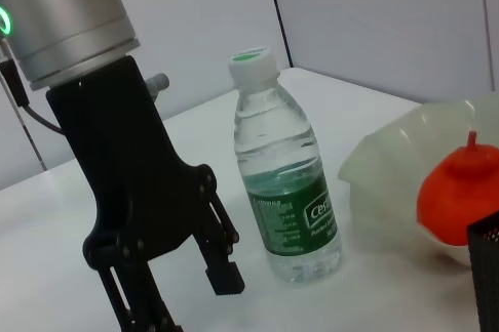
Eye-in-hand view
Comparing how far the bottle seen at [277, 152] and the fruit plate are from the camera, the nearer is the bottle.
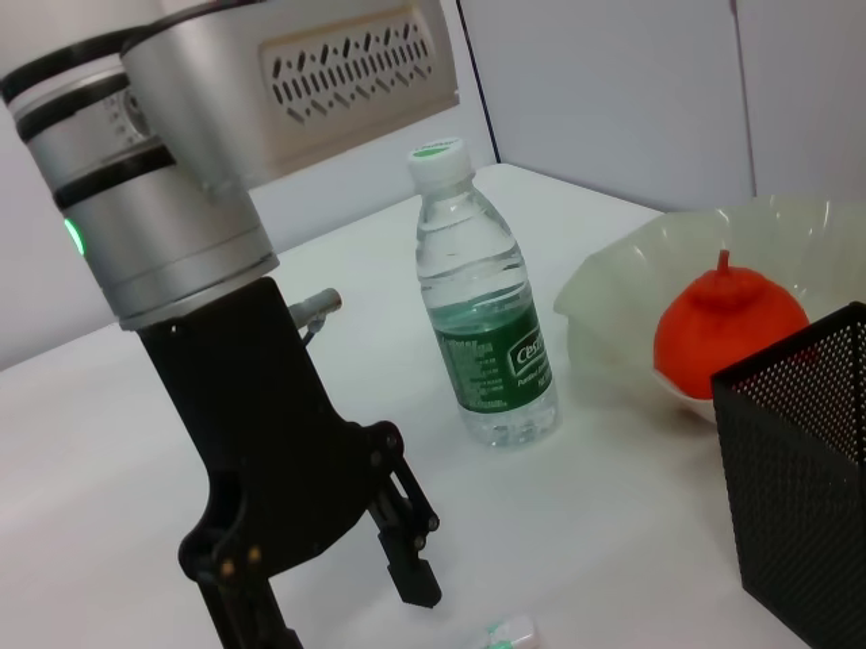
Comparing how far the fruit plate and the bottle are from the camera, the nearer is the bottle.
